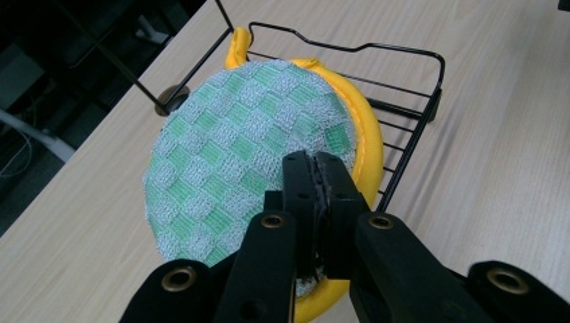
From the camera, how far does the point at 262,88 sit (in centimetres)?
13.9

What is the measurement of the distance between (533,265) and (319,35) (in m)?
0.28

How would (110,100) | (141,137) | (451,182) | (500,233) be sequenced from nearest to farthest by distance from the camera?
(500,233)
(451,182)
(141,137)
(110,100)

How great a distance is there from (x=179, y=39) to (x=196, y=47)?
43mm

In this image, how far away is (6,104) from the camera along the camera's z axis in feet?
4.00

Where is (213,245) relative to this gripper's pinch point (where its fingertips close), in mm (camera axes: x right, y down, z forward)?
(-38, 26, 2)

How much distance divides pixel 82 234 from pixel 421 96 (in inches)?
13.99

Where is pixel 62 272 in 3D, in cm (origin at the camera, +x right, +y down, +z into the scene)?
(-21.6, 10.7, 28.1)

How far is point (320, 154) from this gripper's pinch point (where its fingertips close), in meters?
0.01

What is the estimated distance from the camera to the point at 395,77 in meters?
0.28

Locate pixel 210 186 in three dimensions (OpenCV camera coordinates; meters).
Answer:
(-0.033, 0.011, 0.127)

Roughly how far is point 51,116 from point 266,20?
1.70 meters

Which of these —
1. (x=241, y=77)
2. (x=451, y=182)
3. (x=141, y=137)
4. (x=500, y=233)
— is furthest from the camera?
(x=141, y=137)

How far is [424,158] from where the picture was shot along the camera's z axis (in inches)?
9.13

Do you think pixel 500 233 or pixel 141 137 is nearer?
pixel 500 233

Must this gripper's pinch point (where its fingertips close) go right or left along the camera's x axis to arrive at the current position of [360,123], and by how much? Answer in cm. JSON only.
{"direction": "right", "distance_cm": 2.8}

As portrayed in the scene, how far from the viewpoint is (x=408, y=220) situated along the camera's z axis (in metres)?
0.21

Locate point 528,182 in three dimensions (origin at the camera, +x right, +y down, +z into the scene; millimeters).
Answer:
(171, 14, 203)

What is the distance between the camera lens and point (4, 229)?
4.124ft

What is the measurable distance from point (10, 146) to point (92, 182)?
67.81 inches

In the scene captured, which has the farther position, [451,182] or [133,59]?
[133,59]

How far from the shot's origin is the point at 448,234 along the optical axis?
20.2cm

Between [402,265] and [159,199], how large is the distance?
114mm

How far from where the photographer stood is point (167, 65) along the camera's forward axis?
1.281 feet

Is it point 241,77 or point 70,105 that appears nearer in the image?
point 241,77

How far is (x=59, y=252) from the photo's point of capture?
293mm

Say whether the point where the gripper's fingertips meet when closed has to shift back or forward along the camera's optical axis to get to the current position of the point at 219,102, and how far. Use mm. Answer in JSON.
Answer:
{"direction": "forward", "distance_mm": 32}
